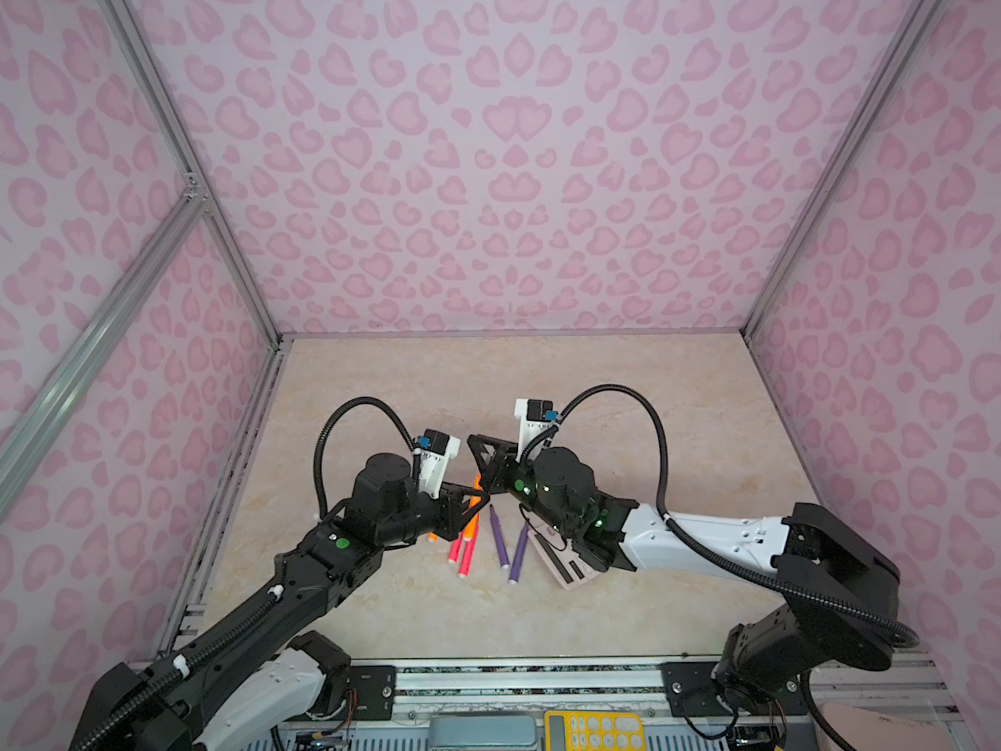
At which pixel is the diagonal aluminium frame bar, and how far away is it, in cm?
(188, 206), 89.4 cm
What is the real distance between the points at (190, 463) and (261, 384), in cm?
28.1
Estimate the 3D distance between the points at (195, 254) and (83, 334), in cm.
32.0
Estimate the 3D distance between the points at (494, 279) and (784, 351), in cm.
68.8
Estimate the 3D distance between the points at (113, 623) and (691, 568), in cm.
83.0
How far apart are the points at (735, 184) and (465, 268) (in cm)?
57.0
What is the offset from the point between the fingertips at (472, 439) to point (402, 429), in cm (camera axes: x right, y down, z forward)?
-9.4, -2.6, -9.4
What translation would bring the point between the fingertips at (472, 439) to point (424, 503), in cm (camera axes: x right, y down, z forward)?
-6.3, 7.6, -9.7
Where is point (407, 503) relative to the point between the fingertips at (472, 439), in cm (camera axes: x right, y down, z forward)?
-8.4, 7.2, -11.1
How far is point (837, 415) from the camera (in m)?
0.981
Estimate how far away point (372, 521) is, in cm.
60.3
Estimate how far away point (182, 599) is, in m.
0.890
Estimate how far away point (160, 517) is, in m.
0.867
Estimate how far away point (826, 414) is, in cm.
101.1
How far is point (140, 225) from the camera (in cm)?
81.5
